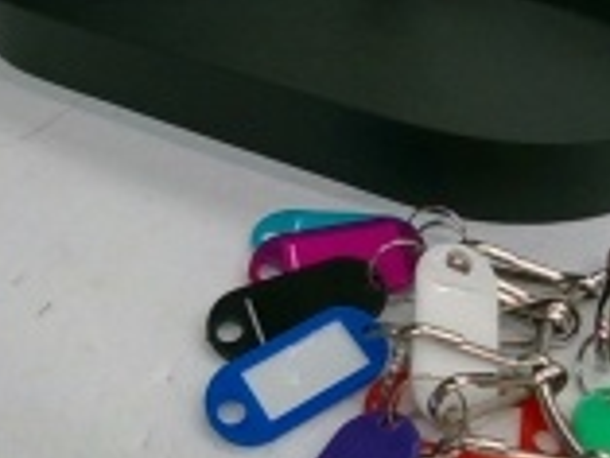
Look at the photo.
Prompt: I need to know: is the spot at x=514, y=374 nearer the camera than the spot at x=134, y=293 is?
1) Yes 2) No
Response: 1) Yes

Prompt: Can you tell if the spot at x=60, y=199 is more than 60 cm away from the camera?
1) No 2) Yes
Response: 1) No

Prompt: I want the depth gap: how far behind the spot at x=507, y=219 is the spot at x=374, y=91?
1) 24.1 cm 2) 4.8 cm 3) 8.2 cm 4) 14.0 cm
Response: 2) 4.8 cm

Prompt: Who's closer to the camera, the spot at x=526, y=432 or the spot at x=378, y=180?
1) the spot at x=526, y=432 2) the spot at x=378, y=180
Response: 1) the spot at x=526, y=432

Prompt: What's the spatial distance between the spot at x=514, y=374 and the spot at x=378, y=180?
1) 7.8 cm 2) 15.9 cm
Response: 1) 7.8 cm

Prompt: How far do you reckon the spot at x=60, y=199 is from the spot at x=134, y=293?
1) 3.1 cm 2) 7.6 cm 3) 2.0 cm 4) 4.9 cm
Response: 4) 4.9 cm

